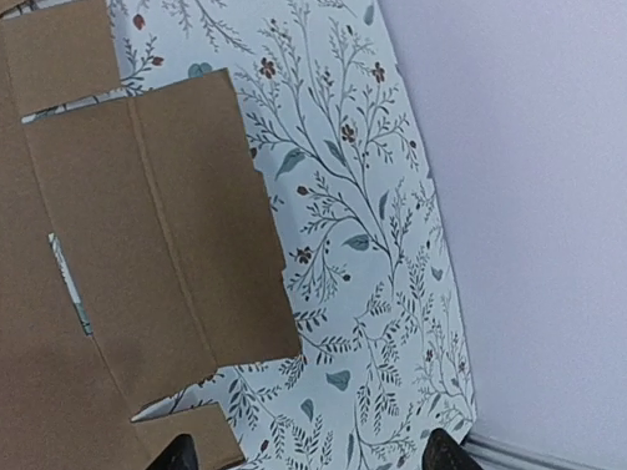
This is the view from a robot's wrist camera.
From the viewpoint of this photo, the spot at (217, 262) is 24.8cm away.
Depth-wise, the spot at (399, 105) exceeds the spot at (170, 390) by 14.1cm.
Depth comparison of the spot at (333, 80) and the spot at (20, 101): the farther is the spot at (333, 80).
Between the spot at (423, 180) and the spot at (13, 444), the greater distance from the camera belongs to the spot at (423, 180).
The Euclidean distance from the spot at (170, 390) to the spot at (20, 101) measures 19.1cm.
